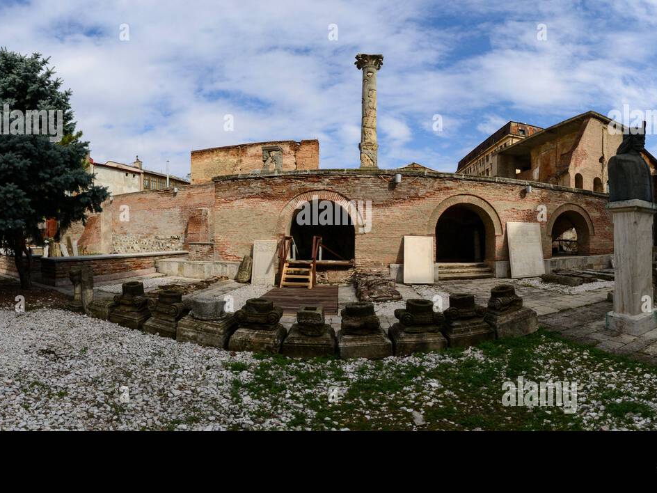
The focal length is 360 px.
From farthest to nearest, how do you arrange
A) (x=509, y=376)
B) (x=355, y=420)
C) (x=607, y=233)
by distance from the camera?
1. (x=607, y=233)
2. (x=509, y=376)
3. (x=355, y=420)

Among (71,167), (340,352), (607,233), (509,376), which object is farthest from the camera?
(607,233)

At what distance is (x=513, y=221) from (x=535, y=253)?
1454 mm

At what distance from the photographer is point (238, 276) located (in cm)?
1219

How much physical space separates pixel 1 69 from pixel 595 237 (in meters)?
21.3

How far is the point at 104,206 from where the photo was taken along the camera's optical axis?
21.6m

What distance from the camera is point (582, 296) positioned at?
347 inches

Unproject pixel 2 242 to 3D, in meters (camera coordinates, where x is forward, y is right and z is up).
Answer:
(8.87, -7.99, 0.09)

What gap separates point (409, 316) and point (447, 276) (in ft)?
26.0

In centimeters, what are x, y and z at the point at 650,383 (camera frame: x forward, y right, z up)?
(376, 345, -147)

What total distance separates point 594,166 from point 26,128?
79.2 ft

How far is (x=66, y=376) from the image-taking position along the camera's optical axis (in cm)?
415

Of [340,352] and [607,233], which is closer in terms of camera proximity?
[340,352]

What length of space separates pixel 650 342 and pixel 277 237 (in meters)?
9.78

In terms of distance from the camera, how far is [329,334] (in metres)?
5.22

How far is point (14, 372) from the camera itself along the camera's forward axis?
13.7ft

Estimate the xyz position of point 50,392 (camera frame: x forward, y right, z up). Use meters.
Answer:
(3.74, -2.88, -1.51)

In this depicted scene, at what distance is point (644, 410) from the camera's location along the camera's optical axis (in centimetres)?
318

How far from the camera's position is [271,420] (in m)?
3.25

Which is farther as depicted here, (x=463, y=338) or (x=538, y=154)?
(x=538, y=154)

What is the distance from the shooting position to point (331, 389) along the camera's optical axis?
12.8ft

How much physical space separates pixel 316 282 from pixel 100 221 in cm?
1637

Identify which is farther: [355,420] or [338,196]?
[338,196]
